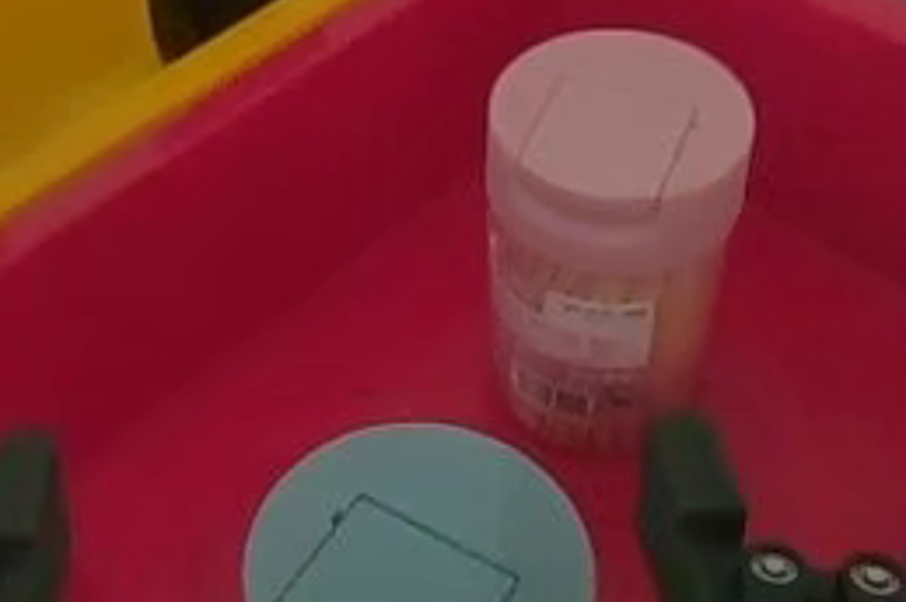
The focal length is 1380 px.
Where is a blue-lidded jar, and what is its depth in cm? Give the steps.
Position in the image: (418, 600)
Endpoints: (246, 582), (592, 587)
Apparent size = sqrt((592 - 246)^2 + (587 - 582)^2) = 346 px
Real size ≈ 4.7 cm
Depth = focal length * real size / apparent size = 1380 * 4.7 / 346 = 18.7 cm
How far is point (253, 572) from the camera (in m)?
0.190
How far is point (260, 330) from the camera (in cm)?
32.3
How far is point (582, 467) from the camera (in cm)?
29.2
